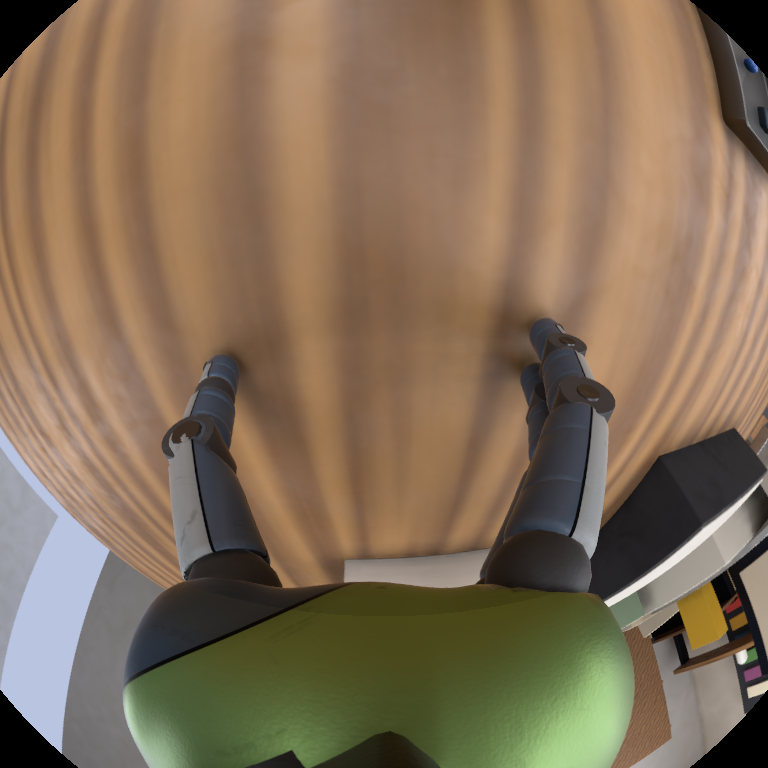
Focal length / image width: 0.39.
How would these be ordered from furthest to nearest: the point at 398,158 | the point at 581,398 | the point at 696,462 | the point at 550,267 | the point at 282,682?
1. the point at 696,462
2. the point at 550,267
3. the point at 398,158
4. the point at 581,398
5. the point at 282,682

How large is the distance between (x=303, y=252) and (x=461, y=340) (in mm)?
78

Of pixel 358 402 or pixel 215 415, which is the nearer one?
pixel 215 415

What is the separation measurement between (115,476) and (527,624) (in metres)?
0.340

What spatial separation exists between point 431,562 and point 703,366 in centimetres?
31.1

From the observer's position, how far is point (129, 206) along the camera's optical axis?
8.2 centimetres

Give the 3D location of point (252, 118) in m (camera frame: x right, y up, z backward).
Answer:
(-0.050, 0.100, -0.072)

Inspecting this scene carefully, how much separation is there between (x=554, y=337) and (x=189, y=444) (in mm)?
127

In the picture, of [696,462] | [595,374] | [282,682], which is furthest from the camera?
[696,462]

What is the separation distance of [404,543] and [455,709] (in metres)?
0.255

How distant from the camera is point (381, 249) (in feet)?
0.349

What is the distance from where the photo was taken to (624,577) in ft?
0.693

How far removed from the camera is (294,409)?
0.150 m

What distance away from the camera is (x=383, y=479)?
18.5 centimetres

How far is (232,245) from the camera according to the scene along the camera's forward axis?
0.101 meters

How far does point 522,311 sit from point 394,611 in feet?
0.415

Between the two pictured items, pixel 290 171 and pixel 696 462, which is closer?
pixel 290 171

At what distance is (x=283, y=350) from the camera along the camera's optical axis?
13.0 centimetres

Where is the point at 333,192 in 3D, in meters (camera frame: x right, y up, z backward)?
(-0.019, 0.071, -0.093)

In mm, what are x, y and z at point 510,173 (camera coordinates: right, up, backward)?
(49, 82, -87)

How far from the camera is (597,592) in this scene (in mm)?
251

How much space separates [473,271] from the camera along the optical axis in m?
0.111

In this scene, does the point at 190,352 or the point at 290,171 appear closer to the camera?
the point at 290,171
